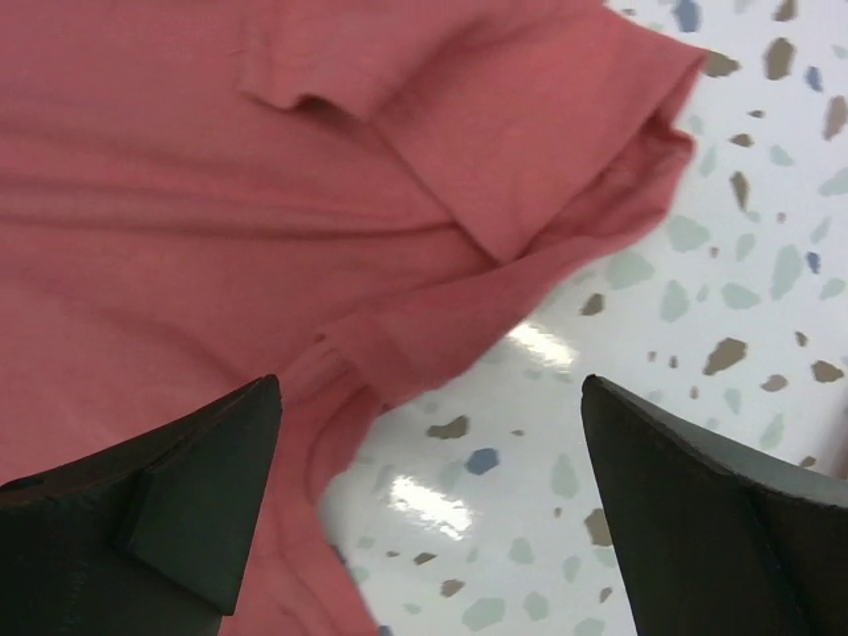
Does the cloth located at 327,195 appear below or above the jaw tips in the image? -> above
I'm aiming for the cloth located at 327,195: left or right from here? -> left
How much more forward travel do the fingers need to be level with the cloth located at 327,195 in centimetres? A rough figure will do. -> 10
